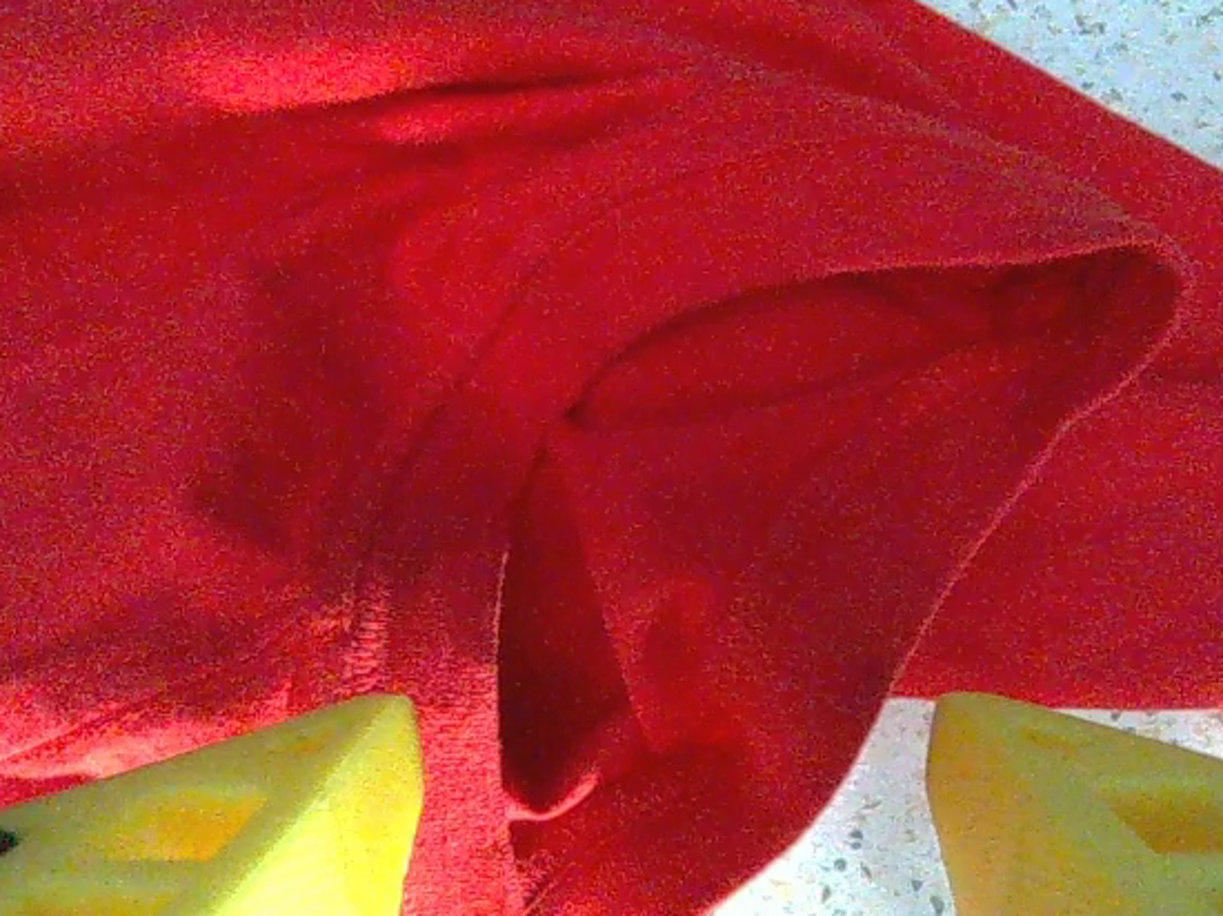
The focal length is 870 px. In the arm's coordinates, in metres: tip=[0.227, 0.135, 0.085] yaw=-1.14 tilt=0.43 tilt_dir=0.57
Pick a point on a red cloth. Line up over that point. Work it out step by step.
Red cloth: pixel (837, 330)
Going straight down, the gripper lands at: (686, 642)
Offset right in the picture ≈ 0.024 m
Offset up in the picture ≈ 0.046 m
Picture right, in the arm's axes = (cos(yaw), sin(yaw)) = (cos(-1.14), sin(-1.14)) = (0.418, -0.909)
Picture up, in the arm's axes = (-sin(yaw), cos(yaw)) = (0.909, 0.418)
Move = offset right · picture right + offset up · picture up = 0.024 · (0.418, -0.909) + 0.046 · (0.909, 0.418) = (0.052, -0.003) m
Goal = tip + move = (0.227, 0.135) + (0.052, -0.003) = (0.279, 0.132) m
Distance to move = √(0.052² + (-0.003)²) = 0.052 m
Lined up to begin with (within 0.02 m)? 0.052 ≥ 0.02, so no
